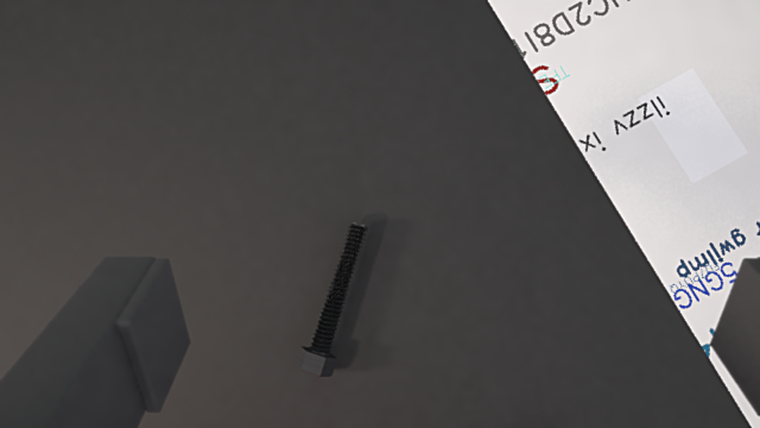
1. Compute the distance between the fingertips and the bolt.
10.9cm
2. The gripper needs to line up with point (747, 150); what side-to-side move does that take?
right by 12.5cm
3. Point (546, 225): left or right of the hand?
right
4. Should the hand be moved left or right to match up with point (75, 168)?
left
